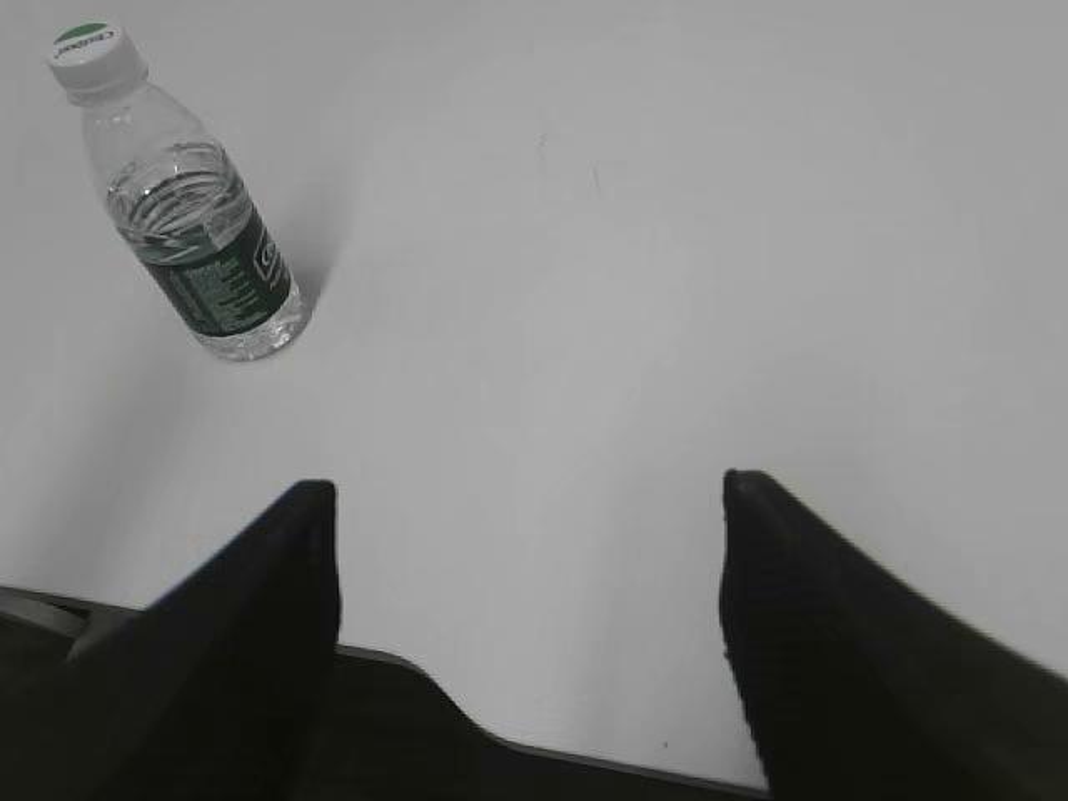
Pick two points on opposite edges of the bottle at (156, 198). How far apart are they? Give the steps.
Actual span: about 5.4 cm
Edge pixels: (112, 224), (228, 158)
Apparent span = sqrt((228 - 112)^2 + (224 - 158)^2) = 133 px
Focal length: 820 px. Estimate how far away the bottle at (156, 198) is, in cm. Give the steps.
Depth = focal length * actual span / apparent span = 820 * 5.4 / 133 = 33.3 cm
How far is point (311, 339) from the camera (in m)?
0.437
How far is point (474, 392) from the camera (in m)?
0.407
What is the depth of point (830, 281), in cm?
42.3
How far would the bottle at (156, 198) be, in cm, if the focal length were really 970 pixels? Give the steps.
Depth = focal length * actual span / apparent span = 970 * 5.4 / 133 = 39.4 cm
